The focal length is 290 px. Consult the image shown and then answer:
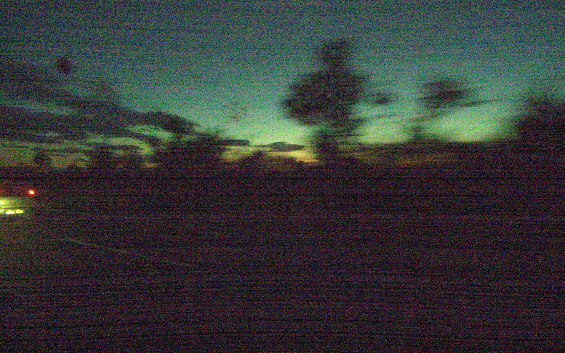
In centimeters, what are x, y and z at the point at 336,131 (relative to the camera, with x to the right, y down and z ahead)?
(311, -281, 1687)

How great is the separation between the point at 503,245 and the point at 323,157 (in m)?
10.6

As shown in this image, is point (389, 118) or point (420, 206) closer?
point (420, 206)

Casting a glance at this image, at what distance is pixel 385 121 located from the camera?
1630 cm

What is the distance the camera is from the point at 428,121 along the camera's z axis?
51.8 feet

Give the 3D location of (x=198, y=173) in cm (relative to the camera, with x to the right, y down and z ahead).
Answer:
(-679, -61, 2330)

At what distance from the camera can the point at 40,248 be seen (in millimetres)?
6878

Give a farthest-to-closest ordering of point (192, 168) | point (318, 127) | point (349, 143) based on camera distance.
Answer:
point (192, 168) → point (318, 127) → point (349, 143)

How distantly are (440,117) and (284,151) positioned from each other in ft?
32.6

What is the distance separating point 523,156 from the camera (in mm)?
11995

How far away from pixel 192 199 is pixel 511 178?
16109mm

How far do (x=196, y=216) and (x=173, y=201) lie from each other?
182 inches

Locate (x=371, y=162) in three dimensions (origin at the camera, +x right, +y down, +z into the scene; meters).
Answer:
(5.10, -1.05, 16.56)

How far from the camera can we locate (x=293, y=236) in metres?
8.46

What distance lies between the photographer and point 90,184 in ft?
107

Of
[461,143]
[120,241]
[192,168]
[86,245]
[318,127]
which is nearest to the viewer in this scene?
[86,245]

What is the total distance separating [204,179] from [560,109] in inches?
835

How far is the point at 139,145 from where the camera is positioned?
31446 mm

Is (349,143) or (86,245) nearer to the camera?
(86,245)

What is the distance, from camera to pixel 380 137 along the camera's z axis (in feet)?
56.1

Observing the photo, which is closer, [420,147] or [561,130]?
[561,130]

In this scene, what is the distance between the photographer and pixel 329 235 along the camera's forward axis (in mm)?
8517

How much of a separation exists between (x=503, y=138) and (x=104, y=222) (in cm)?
1743
